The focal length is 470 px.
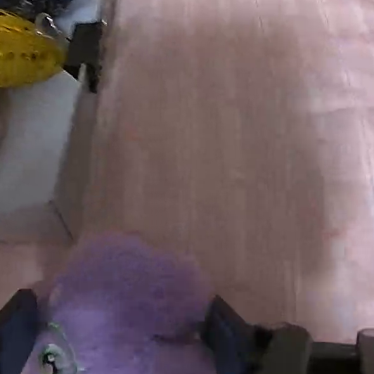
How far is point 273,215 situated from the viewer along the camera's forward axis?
0.659ft

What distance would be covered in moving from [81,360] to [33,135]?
131 millimetres

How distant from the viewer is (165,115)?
0.761ft

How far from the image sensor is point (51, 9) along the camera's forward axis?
0.726 ft

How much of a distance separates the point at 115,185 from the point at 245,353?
129 millimetres

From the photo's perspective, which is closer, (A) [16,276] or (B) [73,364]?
(B) [73,364]

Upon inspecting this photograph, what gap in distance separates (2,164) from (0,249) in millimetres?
41

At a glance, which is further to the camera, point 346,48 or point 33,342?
point 346,48

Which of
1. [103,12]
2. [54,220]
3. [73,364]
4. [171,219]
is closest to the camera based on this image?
[73,364]

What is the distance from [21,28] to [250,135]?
117 mm

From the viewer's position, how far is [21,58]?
19.4 cm

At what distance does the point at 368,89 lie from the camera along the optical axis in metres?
0.24

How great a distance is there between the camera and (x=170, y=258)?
5.23 inches

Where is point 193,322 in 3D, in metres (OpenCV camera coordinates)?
(0.002, 0.036, 0.123)

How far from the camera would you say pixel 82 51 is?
21.0 centimetres

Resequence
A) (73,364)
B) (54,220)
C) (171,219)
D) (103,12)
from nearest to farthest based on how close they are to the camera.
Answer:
(73,364), (54,220), (171,219), (103,12)

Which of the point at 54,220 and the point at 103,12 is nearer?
the point at 54,220

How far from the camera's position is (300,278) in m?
0.18

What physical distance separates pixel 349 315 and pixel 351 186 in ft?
0.20

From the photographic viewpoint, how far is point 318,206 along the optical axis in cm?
20.3

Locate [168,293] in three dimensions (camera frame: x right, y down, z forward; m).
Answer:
(-0.005, 0.028, 0.124)

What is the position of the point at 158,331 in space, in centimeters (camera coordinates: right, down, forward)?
(-0.7, 3.8, 11.9)

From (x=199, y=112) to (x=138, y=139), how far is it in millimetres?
34
